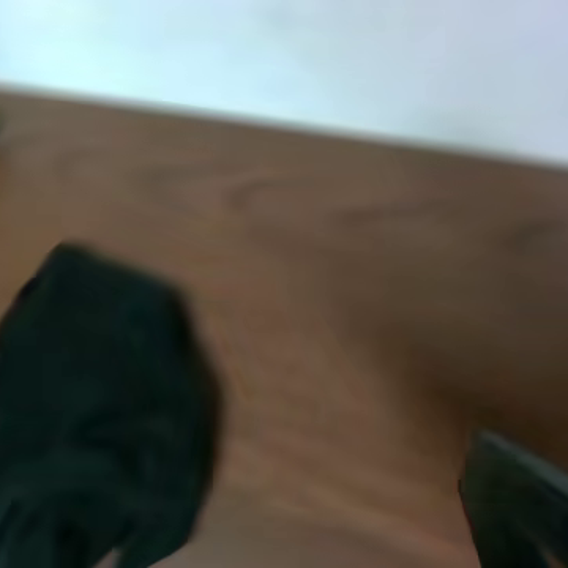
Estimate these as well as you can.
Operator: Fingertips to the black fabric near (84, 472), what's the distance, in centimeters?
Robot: Approx. 30.2 cm
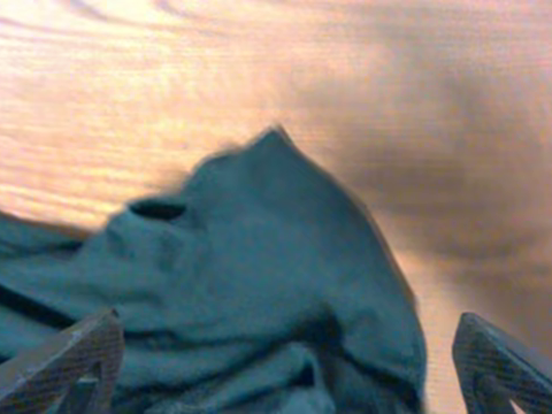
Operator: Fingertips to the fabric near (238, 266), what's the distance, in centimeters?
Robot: Approx. 18.4 cm
